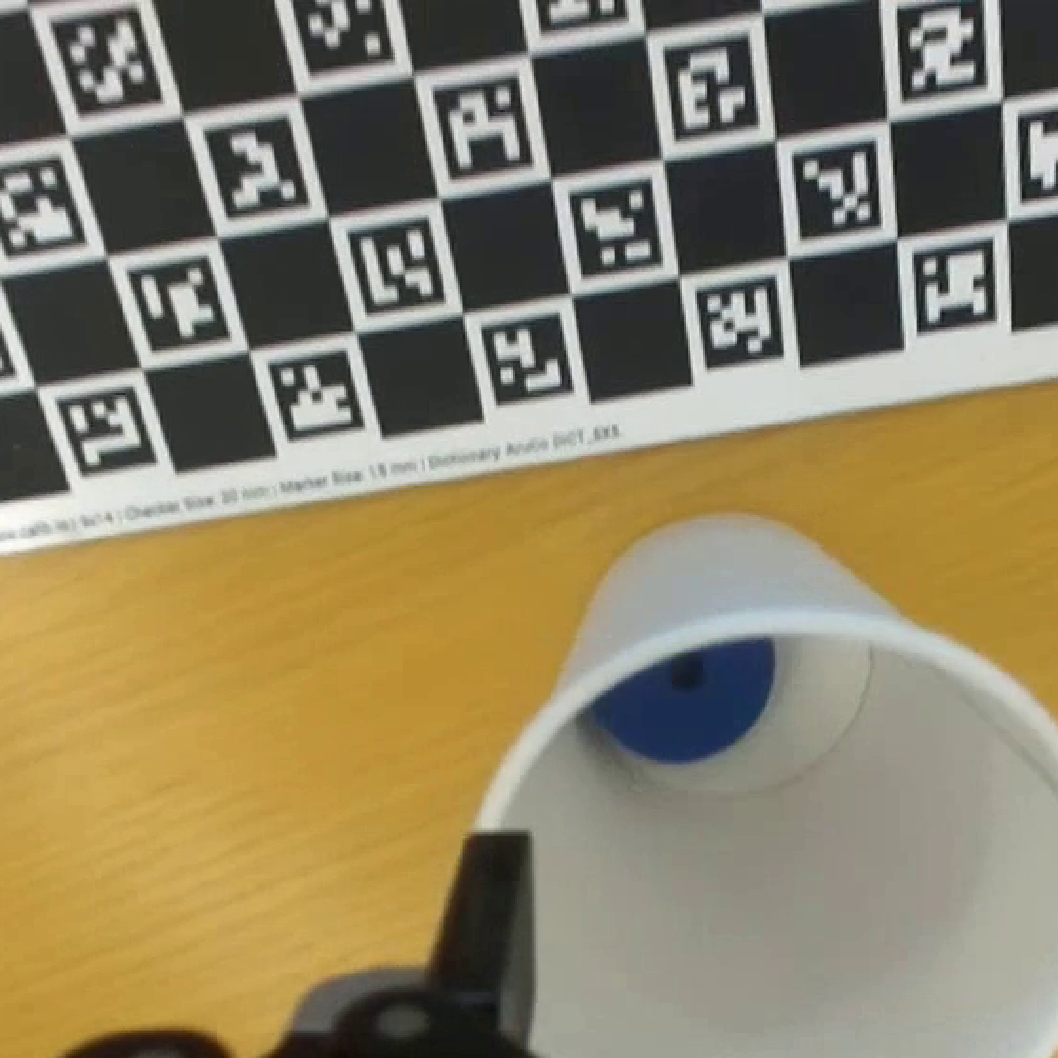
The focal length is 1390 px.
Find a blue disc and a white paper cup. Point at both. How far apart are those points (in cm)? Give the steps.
Blue disc: at (688, 705), depth: about 29.3 cm
White paper cup: at (823, 895), depth: about 25.9 cm
Difference across the image: about 4.3 cm
Depth difference = 29.3 - 25.9 = 3.4 cm
Straight-line distance = sqrt(difference across the image^2 + depth difference^2) = sqrt(4.3^2 + 3.4^2) = 5.5 cm
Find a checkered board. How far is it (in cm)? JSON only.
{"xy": [266, 253], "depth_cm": 25.0}
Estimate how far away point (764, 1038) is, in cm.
22.8
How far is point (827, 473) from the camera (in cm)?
27.8
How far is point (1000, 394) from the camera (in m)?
0.273
